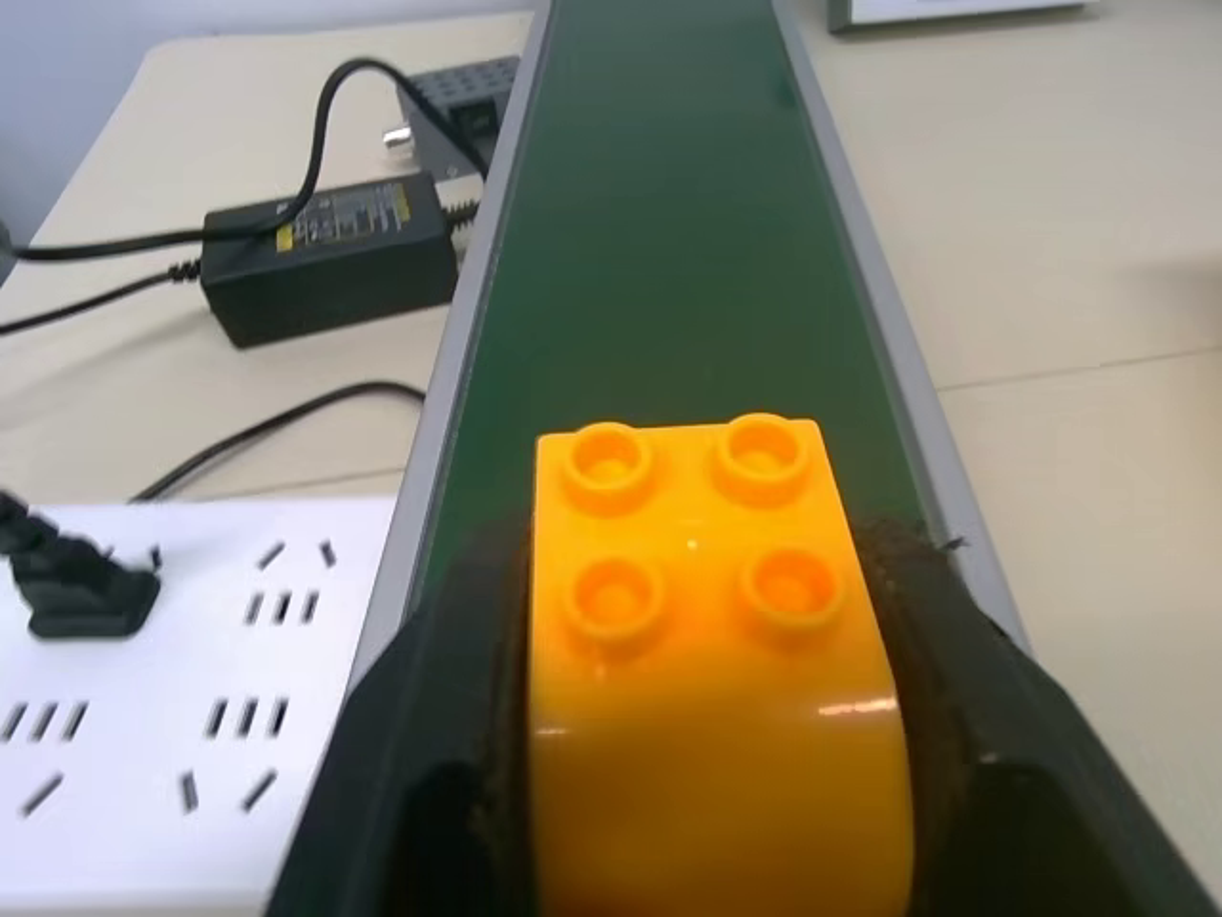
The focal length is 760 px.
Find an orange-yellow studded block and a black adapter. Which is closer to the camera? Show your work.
Orange-yellow studded block: at (711, 650), depth ~ 6.6 cm
Black adapter: at (327, 270), depth ~ 28.8 cm
Depths: 6.6 < 28.8
Closer: orange-yellow studded block
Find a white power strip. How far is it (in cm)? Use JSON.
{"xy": [153, 726], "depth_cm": 17.2}
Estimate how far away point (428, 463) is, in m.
0.144
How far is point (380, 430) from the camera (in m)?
0.268
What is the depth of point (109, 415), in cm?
28.0
